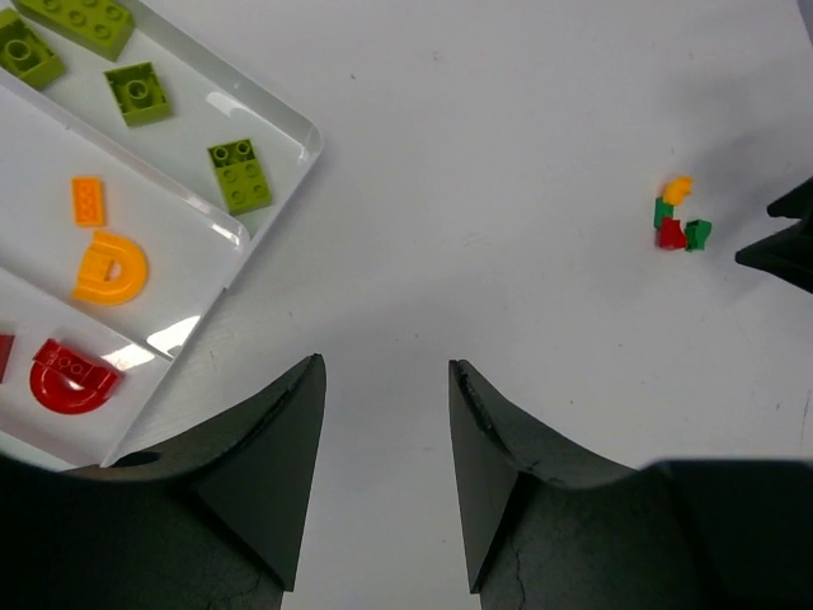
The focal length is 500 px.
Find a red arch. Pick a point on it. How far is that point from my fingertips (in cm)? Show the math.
Where the fingertips would meet: at (385, 367), depth ~ 14.9 cm
Red arch: at (71, 376), depth ~ 31.5 cm
Ahead = object depth - fingertip depth = 31.5 - 14.9 = 16.6 cm
Right of the fingertips ~ -20.7 cm
Down from the fingertips ~ 2.6 cm
Straight-line distance = sqrt(ahead**2 + right**2 + down**2) = sqrt(16.6**2 + (-20.7)**2 + 2.6**2) = 26.7 cm
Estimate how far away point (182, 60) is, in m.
0.366
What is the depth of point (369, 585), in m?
0.384
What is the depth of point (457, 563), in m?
0.410
